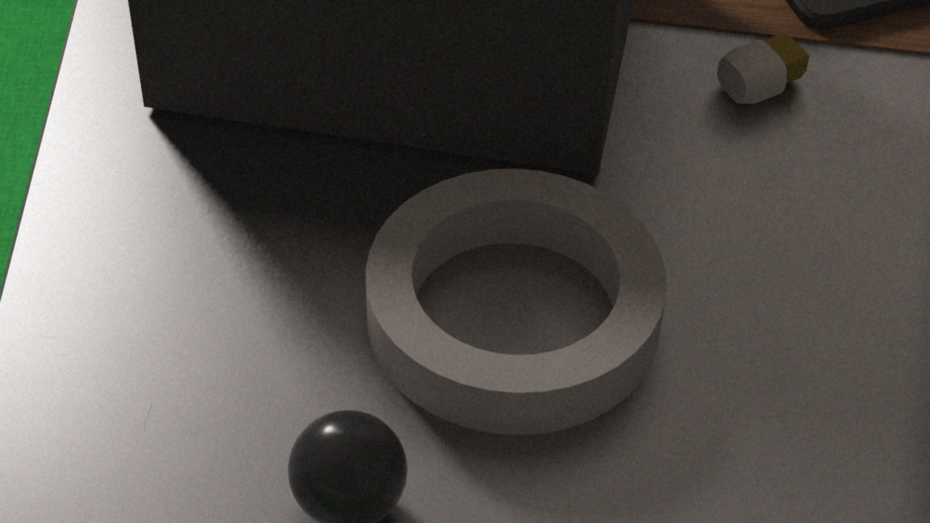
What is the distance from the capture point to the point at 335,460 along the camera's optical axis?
580mm

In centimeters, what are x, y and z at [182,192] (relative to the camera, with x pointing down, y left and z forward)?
(-2.8, 11.2, 71.2)

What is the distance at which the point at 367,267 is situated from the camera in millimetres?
655

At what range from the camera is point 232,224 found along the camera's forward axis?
70.1cm

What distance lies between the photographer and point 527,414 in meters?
0.63

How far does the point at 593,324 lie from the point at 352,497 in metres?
0.13

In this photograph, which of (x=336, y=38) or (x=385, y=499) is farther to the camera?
(x=336, y=38)

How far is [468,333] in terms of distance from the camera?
2.185 ft

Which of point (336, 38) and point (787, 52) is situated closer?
point (336, 38)

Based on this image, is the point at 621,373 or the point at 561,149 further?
the point at 561,149

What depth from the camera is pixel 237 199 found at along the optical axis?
2.331ft

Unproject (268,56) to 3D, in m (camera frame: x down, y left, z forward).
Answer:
(-0.081, 0.077, 0.707)

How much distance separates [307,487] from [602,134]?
0.661ft

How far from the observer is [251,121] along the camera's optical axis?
2.414 ft

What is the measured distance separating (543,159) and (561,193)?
4.1cm

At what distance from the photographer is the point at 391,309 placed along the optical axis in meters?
0.64

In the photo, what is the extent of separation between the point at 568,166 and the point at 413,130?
0.06m
